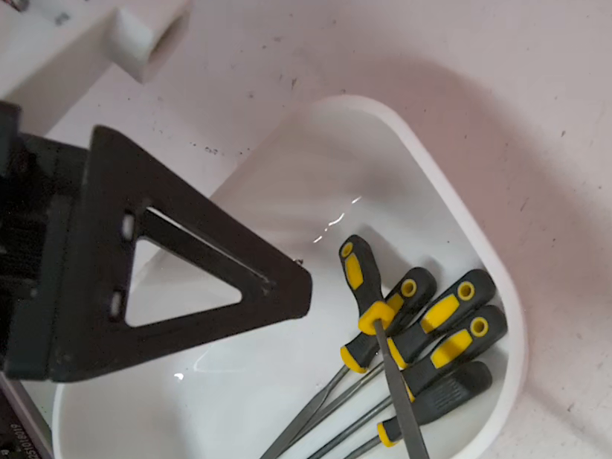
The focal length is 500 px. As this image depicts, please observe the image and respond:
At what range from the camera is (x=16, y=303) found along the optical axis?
154 mm

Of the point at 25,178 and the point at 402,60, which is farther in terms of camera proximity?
the point at 402,60

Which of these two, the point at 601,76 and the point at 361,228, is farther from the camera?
the point at 361,228

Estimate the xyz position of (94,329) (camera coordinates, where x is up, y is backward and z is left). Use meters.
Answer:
(-0.028, -0.157, 0.058)

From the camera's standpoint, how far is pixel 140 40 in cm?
21.0

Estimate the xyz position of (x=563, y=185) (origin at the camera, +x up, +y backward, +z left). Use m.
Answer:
(0.021, -0.226, -0.124)

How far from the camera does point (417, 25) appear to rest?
0.30 metres

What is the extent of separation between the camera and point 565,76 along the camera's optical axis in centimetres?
24.0

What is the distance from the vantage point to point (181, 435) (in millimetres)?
323

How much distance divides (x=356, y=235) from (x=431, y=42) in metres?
0.11

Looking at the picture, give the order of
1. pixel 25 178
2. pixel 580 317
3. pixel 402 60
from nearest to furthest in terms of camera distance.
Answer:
1. pixel 25 178
2. pixel 580 317
3. pixel 402 60

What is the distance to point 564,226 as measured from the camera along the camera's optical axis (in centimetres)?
22.0

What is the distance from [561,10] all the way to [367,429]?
227mm

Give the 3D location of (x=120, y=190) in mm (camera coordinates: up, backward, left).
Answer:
(9, -168, 52)

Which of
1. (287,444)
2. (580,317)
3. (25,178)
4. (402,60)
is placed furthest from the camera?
(402,60)

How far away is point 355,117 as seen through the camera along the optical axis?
0.25 m

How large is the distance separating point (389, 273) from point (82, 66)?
6.07 inches

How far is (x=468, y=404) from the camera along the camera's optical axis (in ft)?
0.72

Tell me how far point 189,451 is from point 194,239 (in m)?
0.18

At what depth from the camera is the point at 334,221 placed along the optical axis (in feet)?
0.99

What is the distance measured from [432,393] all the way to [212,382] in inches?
6.10

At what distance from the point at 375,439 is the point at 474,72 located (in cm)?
19.1

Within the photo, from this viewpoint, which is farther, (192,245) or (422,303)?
(422,303)
